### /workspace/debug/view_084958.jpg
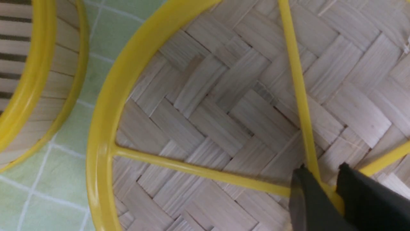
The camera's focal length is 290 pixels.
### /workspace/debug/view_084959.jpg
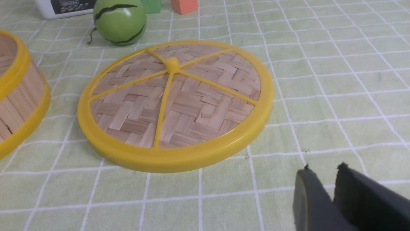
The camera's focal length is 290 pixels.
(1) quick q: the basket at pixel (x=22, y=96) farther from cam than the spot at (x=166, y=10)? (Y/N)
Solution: N
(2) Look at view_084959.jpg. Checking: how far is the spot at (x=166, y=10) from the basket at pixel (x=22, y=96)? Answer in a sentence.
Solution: Between the spot at (x=166, y=10) and the basket at pixel (x=22, y=96), the distance is 315 mm.
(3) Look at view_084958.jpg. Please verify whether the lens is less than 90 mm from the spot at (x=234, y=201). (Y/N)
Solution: N
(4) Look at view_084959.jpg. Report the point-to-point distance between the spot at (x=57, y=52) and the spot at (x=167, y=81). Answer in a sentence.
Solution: A string stretched from the spot at (x=57, y=52) to the spot at (x=167, y=81) would measure 246 mm.
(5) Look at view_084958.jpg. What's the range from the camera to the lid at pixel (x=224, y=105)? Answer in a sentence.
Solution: From where the picture was taken, the lid at pixel (x=224, y=105) is about 218 mm away.
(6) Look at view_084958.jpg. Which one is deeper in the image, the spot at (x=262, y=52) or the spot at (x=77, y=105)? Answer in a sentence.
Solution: Of the pair the spot at (x=77, y=105) and the spot at (x=262, y=52), the one farther out is the spot at (x=77, y=105).
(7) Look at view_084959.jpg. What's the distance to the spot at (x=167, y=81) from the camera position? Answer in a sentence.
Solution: Looking through the camera, the spot at (x=167, y=81) is about 333 mm away.
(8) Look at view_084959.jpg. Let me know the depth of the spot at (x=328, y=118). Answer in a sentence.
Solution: In camera coordinates, the spot at (x=328, y=118) has a depth of 308 mm.
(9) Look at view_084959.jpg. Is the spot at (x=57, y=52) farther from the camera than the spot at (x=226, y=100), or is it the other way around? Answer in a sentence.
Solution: Seen from the camera, of the spot at (x=57, y=52) and the spot at (x=226, y=100) the further one is the spot at (x=57, y=52).
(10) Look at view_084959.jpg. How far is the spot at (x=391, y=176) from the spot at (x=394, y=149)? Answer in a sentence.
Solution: distance from the spot at (x=391, y=176) to the spot at (x=394, y=149) is roughly 33 mm
